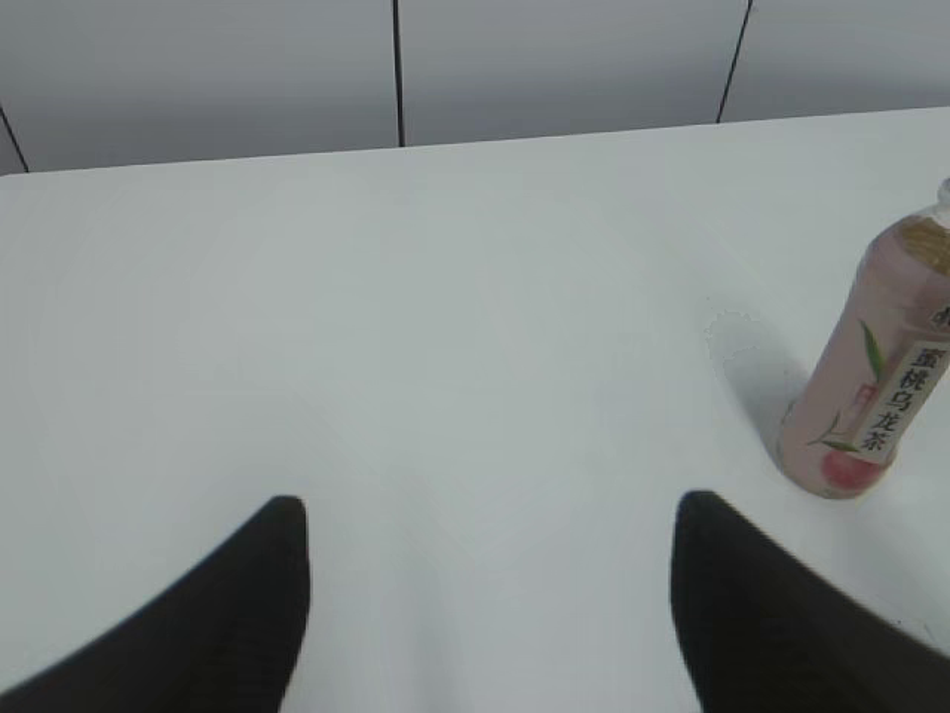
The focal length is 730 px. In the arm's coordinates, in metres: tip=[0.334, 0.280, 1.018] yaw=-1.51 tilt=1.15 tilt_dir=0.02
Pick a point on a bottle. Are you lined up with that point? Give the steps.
Bottle: pixel (885, 357)
Spot straight below the gripper: below the image
Gap right in the image: about 0.186 m
Gap up in the image: about 0.163 m
Image right, in the arm's axes = (cos(yaw), sin(yaw)) = (cos(-1.51), sin(-1.51)) = (0.061, -0.998)
Image up, in the arm's axes = (-sin(yaw), cos(yaw)) = (0.998, 0.061)
Move = gap right * image right + gap up * image up = 0.186 * (0.061, -0.998) + 0.163 * (0.998, 0.061) = (0.174, -0.176) m
Goal = tip + move = (0.334, 0.280) + (0.174, -0.176) = (0.508, 0.104) m
Distance to move = sqrt(0.174^2 + (-0.176)^2) = 0.247 m
Lined up (within 0.02 m)? 0.247 >= 0.02, so no
